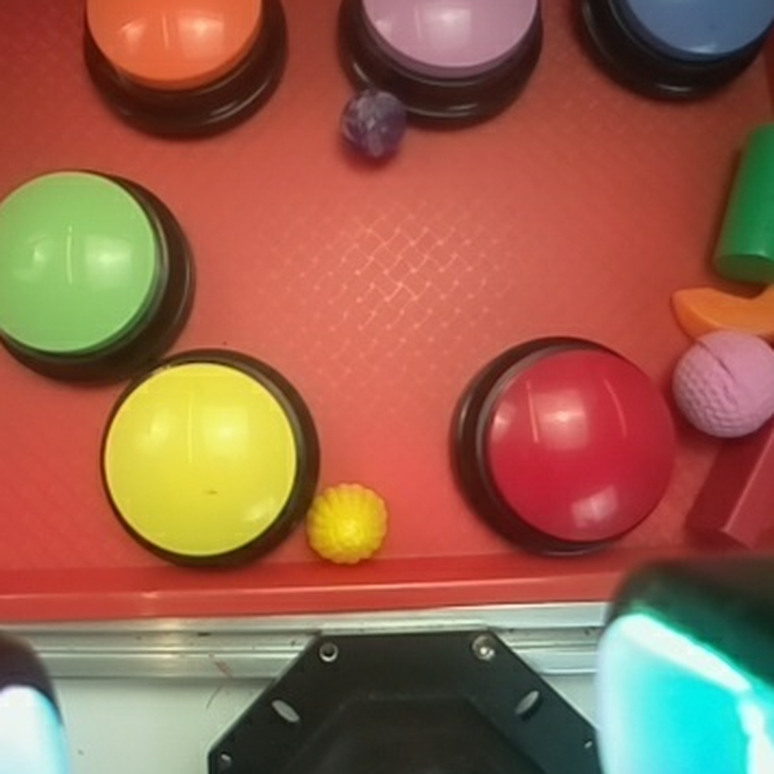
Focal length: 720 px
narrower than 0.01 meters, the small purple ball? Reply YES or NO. NO
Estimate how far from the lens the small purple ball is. roughly 0.278 meters
